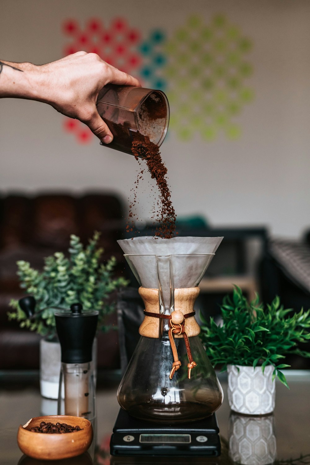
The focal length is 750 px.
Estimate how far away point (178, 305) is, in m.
0.903
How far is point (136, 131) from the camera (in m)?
1.047
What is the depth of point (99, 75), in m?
1.004
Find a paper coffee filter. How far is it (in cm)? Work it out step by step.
Position in the image: (169, 245)
Edge pixels: (121, 246), (219, 244)
Apparent size = sqrt((219 - 121)^2 + (246 - 244)^2) = 98 px
Actual size: about 11.8 cm
Depth = focal length * actual size / apparent size = 750 * 11.8 / 98 = 90.3 cm
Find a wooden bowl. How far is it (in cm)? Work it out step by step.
Position in the image: (55, 440)
Edge pixels: (17, 441), (92, 435)
Apparent size = sqrt((92 - 17)^2 + (441 - 435)^2) = 75 px
Actual size: about 8.6 cm
Depth = focal length * actual size / apparent size = 750 * 8.6 / 75 = 86.0 cm
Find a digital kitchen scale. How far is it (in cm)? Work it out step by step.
Position in the image: (164, 437)
Edge pixels: (111, 436), (219, 439)
Apparent size = sqrt((219 - 111)^2 + (439 - 436)^2) = 108 px
Actual size: about 12.6 cm
Depth = focal length * actual size / apparent size = 750 * 12.6 / 108 = 87.5 cm
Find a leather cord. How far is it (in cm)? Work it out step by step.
Position in the image: (177, 332)
Edge pixels: (168, 315), (189, 379)
Apparent size = sqrt((189 - 168)^2 + (379 - 315)^2) = 67 px
Actual size: about 7.9 cm
Depth = focal length * actual size / apparent size = 750 * 7.9 / 67 = 88.4 cm
